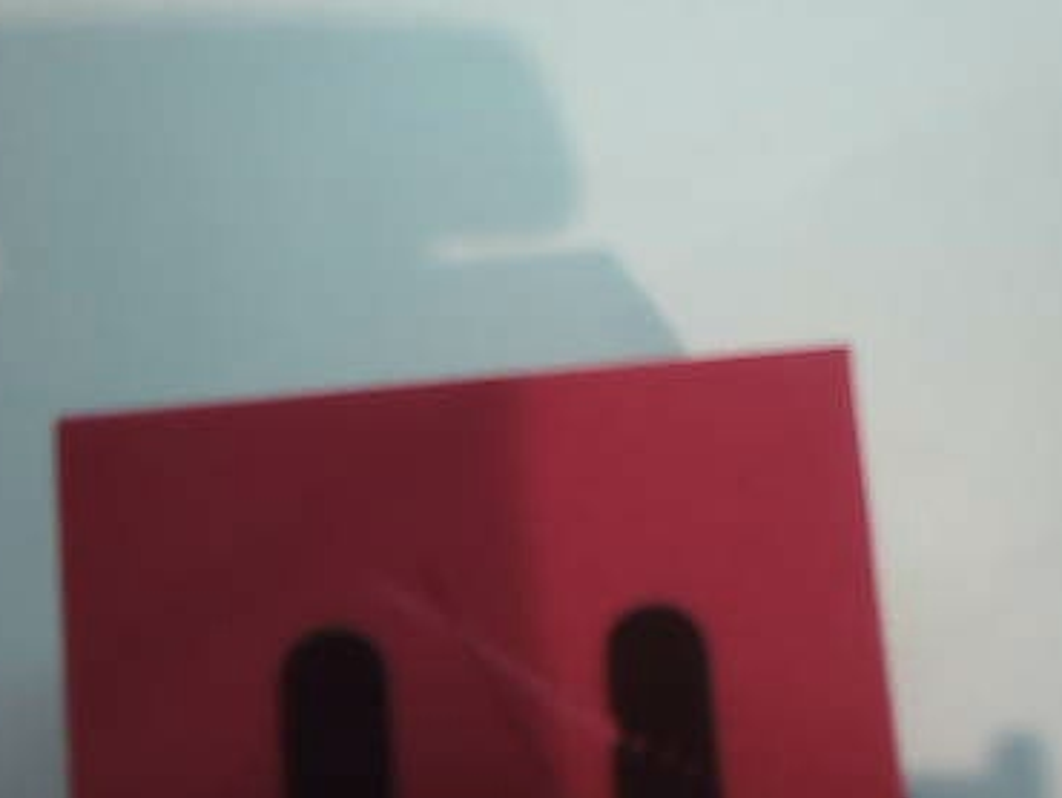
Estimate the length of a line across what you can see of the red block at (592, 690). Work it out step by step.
Actual span ≈ 5.0 cm
Edge pixels: (74, 717), (882, 676)
Span in the image = √((882 - 74)² + (717 - 676)²) = 809 px
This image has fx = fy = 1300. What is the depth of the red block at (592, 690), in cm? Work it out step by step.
Distance = focal length × actual span / span in the image = 1300 × 5.0 / 809 = 8.0 cm
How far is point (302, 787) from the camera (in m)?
0.079
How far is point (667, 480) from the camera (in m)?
0.083
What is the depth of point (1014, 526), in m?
0.164
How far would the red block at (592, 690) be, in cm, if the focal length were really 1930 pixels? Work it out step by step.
Distance = focal length × actual span / span in the image = 1930 × 5.0 / 809 = 11.9 cm
